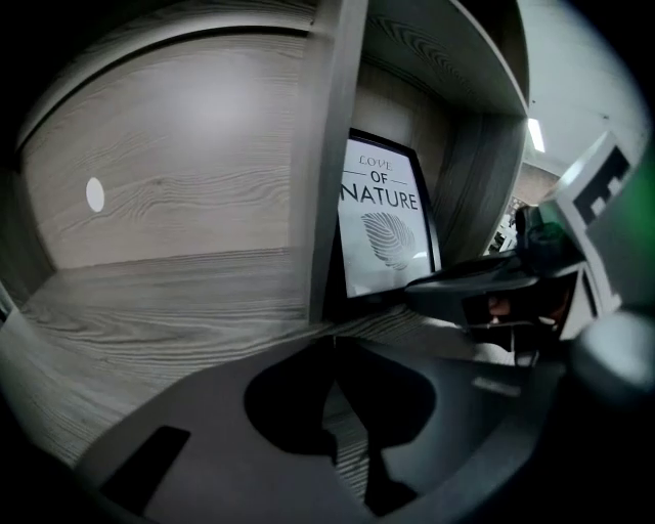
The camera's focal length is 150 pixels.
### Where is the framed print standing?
In a shelf compartment

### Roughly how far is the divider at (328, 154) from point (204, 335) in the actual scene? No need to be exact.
approx. 0.15 m

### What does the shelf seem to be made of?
Grey wood or wood-effect board

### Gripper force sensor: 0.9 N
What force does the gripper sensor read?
The gripper force sensor reads 0.9 N.

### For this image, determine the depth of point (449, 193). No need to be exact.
approx. 0.22 m

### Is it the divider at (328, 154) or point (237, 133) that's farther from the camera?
point (237, 133)

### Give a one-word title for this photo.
Shelf

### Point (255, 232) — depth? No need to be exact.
approx. 0.19 m

